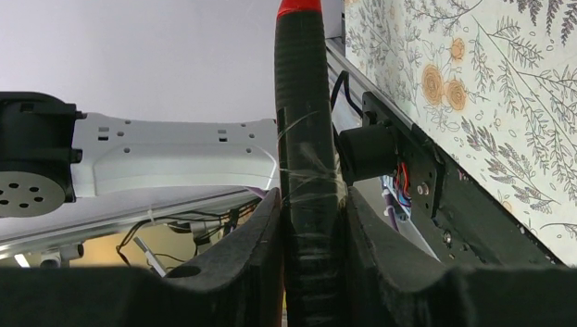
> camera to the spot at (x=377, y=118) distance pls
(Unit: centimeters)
51.1
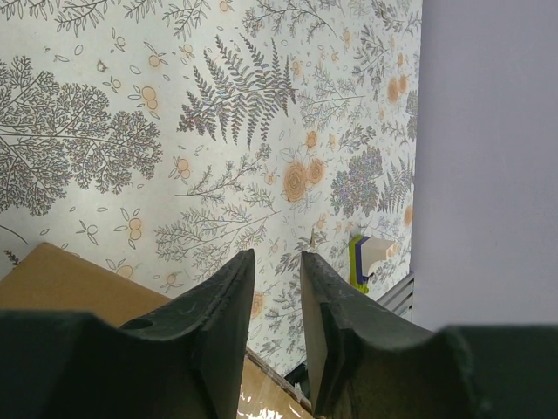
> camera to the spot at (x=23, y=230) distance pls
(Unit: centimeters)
22.2
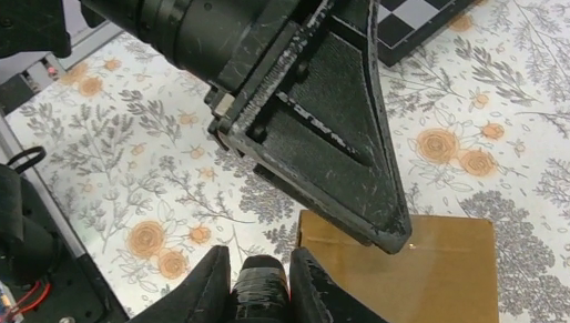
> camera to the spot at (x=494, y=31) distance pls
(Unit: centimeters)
54.0
